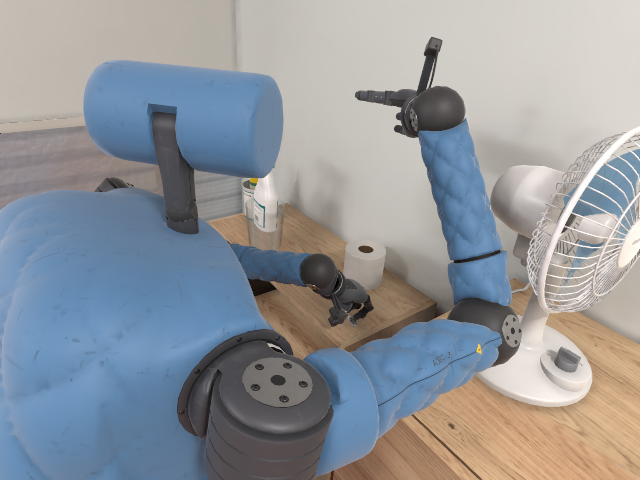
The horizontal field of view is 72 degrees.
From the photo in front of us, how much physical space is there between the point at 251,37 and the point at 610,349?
58.07 inches

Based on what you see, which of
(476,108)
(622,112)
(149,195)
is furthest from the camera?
(476,108)

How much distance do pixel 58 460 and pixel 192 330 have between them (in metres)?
0.140

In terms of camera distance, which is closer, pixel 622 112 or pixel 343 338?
pixel 622 112

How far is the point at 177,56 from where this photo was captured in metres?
1.605

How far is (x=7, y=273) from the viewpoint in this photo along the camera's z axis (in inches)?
16.34

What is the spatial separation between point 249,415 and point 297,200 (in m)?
1.321

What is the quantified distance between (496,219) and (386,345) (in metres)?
0.608

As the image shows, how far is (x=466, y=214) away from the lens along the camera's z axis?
56.6cm

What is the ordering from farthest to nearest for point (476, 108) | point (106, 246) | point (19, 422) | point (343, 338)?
point (343, 338) → point (476, 108) → point (106, 246) → point (19, 422)

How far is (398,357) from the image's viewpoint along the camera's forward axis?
44.7 centimetres

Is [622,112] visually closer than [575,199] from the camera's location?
No

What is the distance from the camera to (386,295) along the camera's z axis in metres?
1.185

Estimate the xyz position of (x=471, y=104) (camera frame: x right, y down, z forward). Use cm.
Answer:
(32.8, -29.3, 94.6)

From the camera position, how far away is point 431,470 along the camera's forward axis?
0.589m

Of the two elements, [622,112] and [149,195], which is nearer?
[149,195]

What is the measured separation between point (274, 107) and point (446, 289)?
0.794 meters

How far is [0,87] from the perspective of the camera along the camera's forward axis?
1.341 metres

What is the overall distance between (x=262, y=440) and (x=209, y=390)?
76 mm

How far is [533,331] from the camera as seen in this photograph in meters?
0.691

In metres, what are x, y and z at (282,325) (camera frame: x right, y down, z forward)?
(-0.115, 0.263, 1.344)

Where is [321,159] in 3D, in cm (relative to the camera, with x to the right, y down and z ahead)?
(0.5, -26.6, 144.2)

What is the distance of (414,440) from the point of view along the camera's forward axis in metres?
0.603
